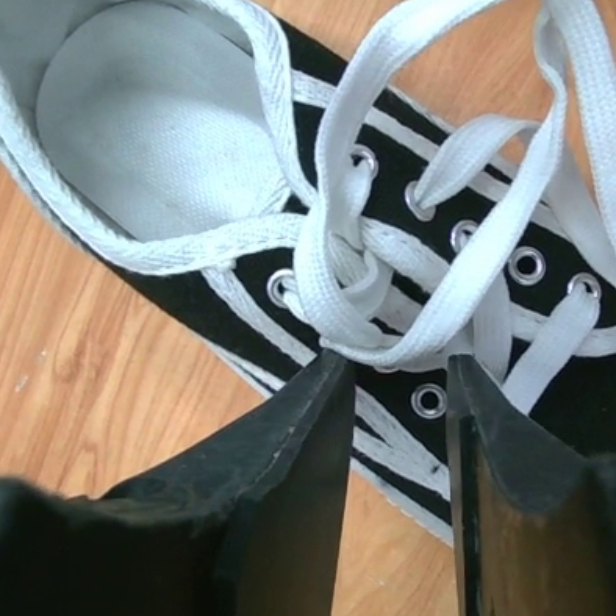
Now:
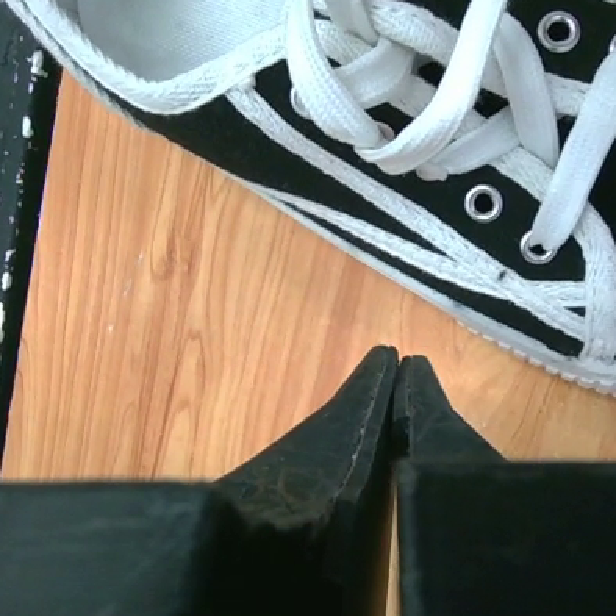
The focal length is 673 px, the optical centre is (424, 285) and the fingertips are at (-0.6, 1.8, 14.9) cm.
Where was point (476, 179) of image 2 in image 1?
[428, 379]
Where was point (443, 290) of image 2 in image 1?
[373, 468]
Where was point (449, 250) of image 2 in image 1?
[388, 438]
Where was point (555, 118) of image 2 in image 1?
[512, 341]
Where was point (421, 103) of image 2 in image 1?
[392, 312]
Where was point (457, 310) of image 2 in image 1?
[381, 485]
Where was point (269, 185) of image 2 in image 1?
[221, 345]
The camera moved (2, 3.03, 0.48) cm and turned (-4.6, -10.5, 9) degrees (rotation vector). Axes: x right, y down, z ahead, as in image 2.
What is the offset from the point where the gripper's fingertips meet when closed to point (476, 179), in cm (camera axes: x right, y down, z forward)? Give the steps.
In image 1: (428, 379)
Lens distortion: small
With the camera's turn undone = (428, 379) rotated by (4.6, 10.5, -9) degrees = (563, 314)
Shift in y = 314 - 179 = 135 px
Pixels from centre = 314 - 285 = 29 px
Depth = (focal length * move down - pixels from centre * move ahead) / shift = (673 * 3.03 - 29 * 0.48) / 135 = (2039.19 - 13.92) / 135 = 2025.27 / 135 = 15.0 cm
Right of the camera = (x - centre x) * depth / focal length = (476 - 424) * 15.0 / 673 = 1.2 cm
Down from the camera = (y - centre y) * depth / focal length = (179 - 285) * 15.0 / 673 = -2.4 cm
From the fingertips = (right, down, depth) - fingertips = (1.2, -2.4, 15.0) - (-0.6, 1.8, 14.9) = (1.8, -4.2, 0.1) cm
Is that point where the fingertips would close? no
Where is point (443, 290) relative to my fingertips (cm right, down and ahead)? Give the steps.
In image 1: (373, 468)
Lens distortion: small
With the camera's turn undone = (373, 468) rotated by (4.6, 10.5, -9) degrees = (521, 408)
Shift in y = 408 - 290 = 118 px
Pixels from centre = 408 - 285 = 123 px
Depth = (focal length * move down - pixels from centre * move ahead) / shift = (673 * 3.03 - 123 * 0.48) / 118 = (2039.19 - 59.04) / 118 = 1980.15 / 118 = 16.8 cm
Right of the camera = (x - centre x) * depth / focal length = (443 - 424) * 16.8 / 673 = 0.5 cm
Down from the camera = (y - centre y) * depth / focal length = (290 - 285) * 16.8 / 673 = 0.1 cm
From the fingertips = (right, down, depth) - fingertips = (0.5, 0.1, 16.8) - (-0.6, 1.8, 14.9) = (1.1, -1.7, 1.9) cm
Is that point where the fingertips would close? no
